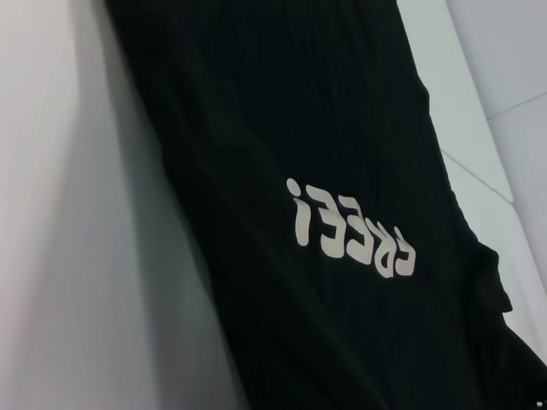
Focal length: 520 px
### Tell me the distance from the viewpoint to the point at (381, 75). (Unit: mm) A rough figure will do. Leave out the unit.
554

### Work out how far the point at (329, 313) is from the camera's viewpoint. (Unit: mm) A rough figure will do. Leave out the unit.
318

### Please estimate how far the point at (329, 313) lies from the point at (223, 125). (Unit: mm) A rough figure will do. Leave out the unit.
131

